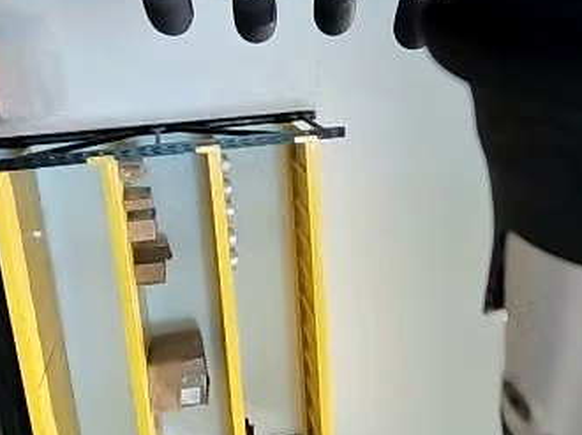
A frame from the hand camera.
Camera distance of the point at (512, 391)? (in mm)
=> 80 millimetres.
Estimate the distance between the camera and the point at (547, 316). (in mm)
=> 69 millimetres.
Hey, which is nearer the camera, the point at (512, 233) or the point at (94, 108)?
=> The point at (512, 233).
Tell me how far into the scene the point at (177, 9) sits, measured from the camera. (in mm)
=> 178 millimetres.
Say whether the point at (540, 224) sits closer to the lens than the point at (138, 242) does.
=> Yes.
